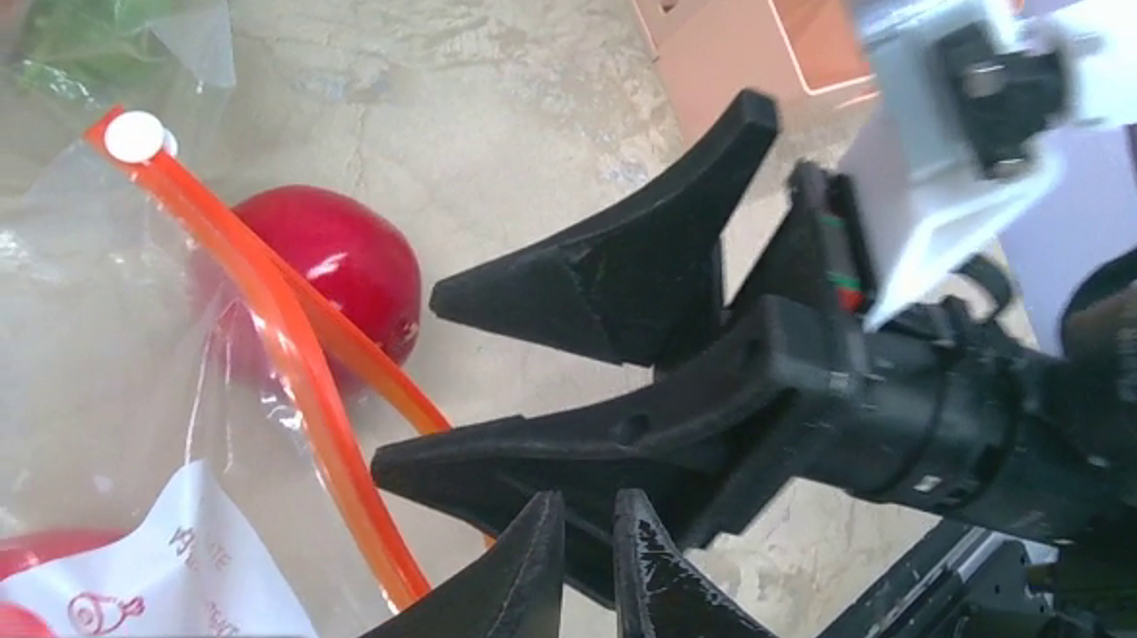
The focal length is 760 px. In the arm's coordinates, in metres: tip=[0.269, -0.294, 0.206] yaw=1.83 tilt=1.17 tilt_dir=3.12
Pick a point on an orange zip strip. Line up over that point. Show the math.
Orange zip strip: pixel (402, 586)
Spot straight below the gripper: (460, 524)
Gap right in the picture ≈ -0.009 m
Gap up in the picture ≈ -0.016 m
Picture right, in the arm's axes = (cos(yaw), sin(yaw)) = (cos(1.83), sin(1.83)) = (-0.256, 0.967)
Picture up, in the arm's axes = (-sin(yaw), cos(yaw)) = (-0.967, -0.256)
Move = gap right × picture right + gap up × picture up = -0.009 × (-0.256, 0.967) + (-0.016) × (-0.967, -0.256) = (0.018, -0.005) m
Target = tip + move = (0.269, -0.294) + (0.018, -0.005) = (0.287, -0.299) m
Length of the move = √(0.018² + (-0.005)²) = 0.019 m
Already lined up (within 0.02 m)? 0.019 < 0.02, so yes
